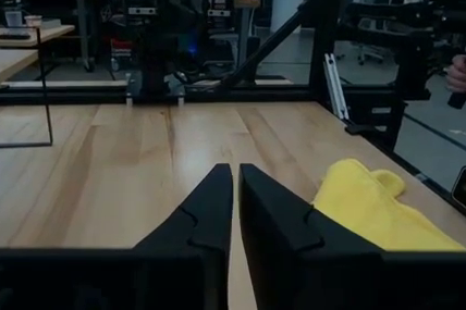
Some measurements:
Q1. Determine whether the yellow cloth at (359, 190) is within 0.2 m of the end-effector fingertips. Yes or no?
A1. no

